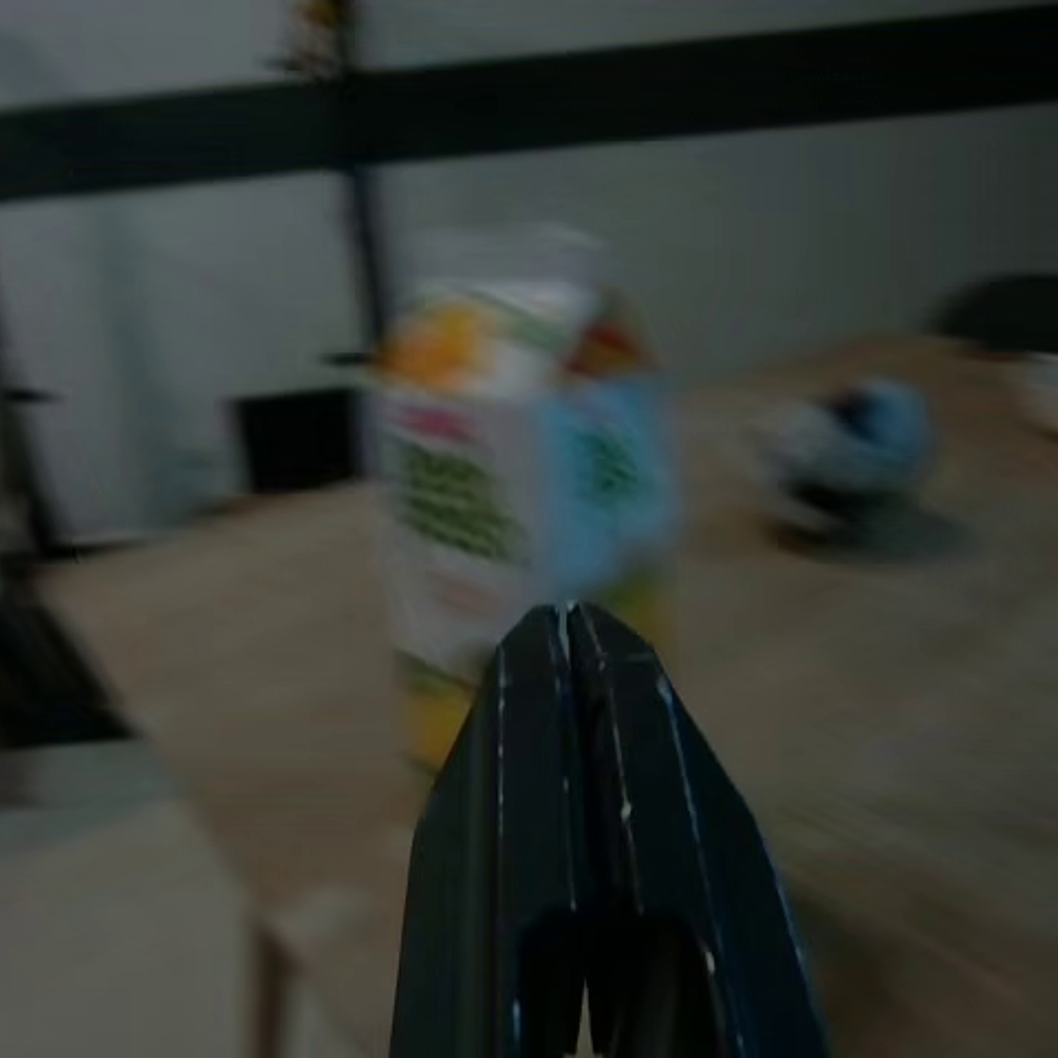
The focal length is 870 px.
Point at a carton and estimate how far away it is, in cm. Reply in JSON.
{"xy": [519, 395], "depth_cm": 23.5}
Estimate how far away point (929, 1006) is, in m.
0.241
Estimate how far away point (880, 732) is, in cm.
36.0
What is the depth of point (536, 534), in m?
0.247
